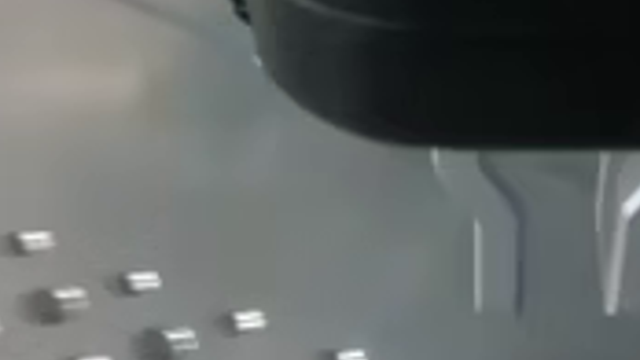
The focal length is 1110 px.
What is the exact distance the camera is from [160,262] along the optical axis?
0.213 metres

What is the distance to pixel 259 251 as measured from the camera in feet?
0.717

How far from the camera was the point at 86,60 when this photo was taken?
243 millimetres

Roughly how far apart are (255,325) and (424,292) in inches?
1.36

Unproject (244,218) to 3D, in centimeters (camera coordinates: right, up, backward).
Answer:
(-1.5, -0.8, -22.3)

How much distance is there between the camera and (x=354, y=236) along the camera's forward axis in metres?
0.225

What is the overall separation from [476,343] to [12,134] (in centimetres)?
9.8

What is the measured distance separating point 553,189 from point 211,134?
0.074 m

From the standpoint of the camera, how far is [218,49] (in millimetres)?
252

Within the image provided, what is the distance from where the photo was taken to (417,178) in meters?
0.238

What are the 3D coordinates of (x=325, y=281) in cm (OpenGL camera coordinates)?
(0.1, -2.0, -21.7)

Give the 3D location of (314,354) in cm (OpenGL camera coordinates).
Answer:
(-0.1, -3.2, -20.6)

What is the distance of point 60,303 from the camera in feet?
0.669

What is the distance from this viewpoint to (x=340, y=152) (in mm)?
239

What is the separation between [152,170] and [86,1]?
4.8cm

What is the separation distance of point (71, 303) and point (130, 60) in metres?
0.062

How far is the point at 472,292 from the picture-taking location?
22.2 centimetres
